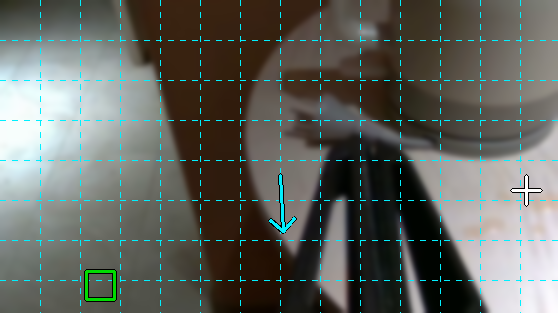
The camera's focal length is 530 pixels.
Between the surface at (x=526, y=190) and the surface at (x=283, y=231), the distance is 0.184 metres.
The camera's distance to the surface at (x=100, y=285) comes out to 1.320 metres.
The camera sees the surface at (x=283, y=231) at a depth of 0.377 metres.
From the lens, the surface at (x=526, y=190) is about 0.384 metres away.
